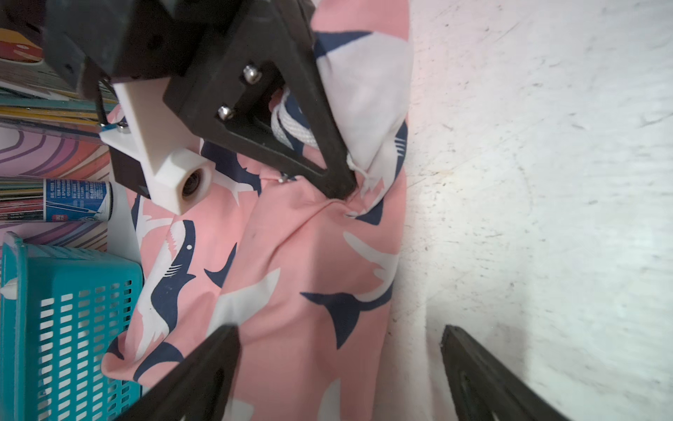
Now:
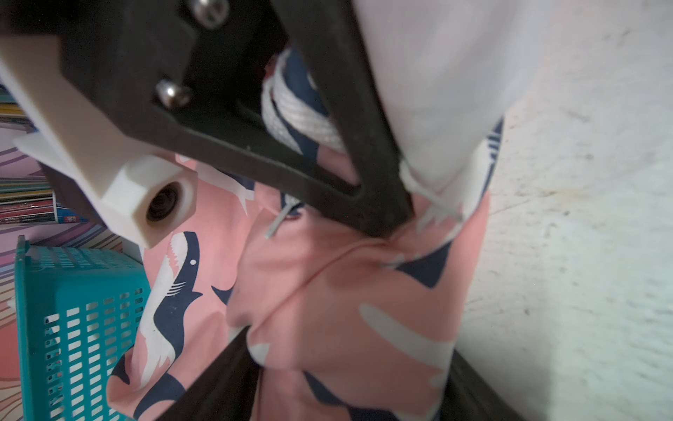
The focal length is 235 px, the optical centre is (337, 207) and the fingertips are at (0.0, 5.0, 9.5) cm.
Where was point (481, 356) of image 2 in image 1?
[402, 283]
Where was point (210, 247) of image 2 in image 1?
[204, 234]
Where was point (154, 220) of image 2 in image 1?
[184, 195]
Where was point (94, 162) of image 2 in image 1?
[155, 151]
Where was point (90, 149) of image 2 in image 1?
[155, 142]
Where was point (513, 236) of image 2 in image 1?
[418, 201]
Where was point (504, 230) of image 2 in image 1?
[413, 198]
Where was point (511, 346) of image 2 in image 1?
[419, 273]
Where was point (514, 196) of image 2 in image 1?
[418, 176]
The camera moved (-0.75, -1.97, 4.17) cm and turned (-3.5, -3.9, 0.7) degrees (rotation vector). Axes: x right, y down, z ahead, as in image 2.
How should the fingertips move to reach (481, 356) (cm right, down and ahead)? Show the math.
In image 1: (402, 283)
Lens distortion: small
With the camera's turn undone = (402, 283) rotated by (3.5, 3.9, -0.7) degrees = (419, 268)
Shift in y = 268 - 356 = -88 px
Pixels from centre = 268 - 207 = 61 px
Depth = (focal length * move down - pixels from centre * move ahead) / shift = (235 * (-1.97) - 61 * 4.17) / (-88) = (-462.95 - 254.37) / (-88) = -717.32 / (-88) = 8.2 cm
Right of the camera ≈ 5.0 cm
Down from the camera ≈ 4.9 cm
Offset = (right, down, depth) - fingertips = (5.0, 4.9, 8.2) - (0.0, 5.0, 9.5) = (5.0, -0.1, -1.3) cm
Is that point where the fingertips would close? maybe
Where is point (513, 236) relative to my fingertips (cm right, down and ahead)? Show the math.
In image 1: (418, 201)
Lens distortion: small
With the camera's turn undone = (418, 201) rotated by (3.5, 3.9, -0.7) degrees = (437, 185)
Shift in x = 437 - 513 = -76 px
Pixels from centre = 437 - 337 = 100 px
Depth = (focal length * move right - pixels from centre * move ahead) / shift = (235 * (-0.75) - 100 * 4.17) / (-76) = (-176.25 - 417) / (-76) = -593.25 / (-76) = 7.8 cm
Right of the camera = (x - centre x) * depth / focal length = (513 - 337) * 7.8 / 235 = 5.8 cm
Down from the camera = (y - centre y) * depth / focal length = (236 - 207) * 7.8 / 235 = 1.0 cm
Offset = (right, down, depth) - fingertips = (5.8, 1.0, 7.8) - (0.0, 5.0, 9.5) = (5.8, -4.0, -1.7) cm
Is that point where the fingertips would close? no
